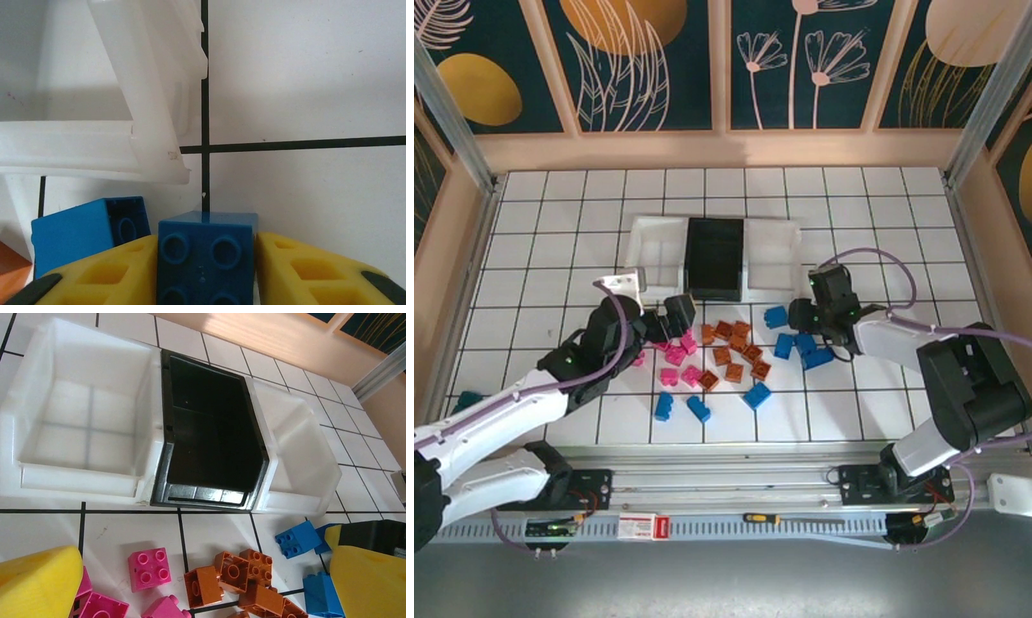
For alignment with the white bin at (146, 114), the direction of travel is left.
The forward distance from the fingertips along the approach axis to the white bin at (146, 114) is 0.5 cm.
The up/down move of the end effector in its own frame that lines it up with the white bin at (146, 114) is 4.9 cm up.
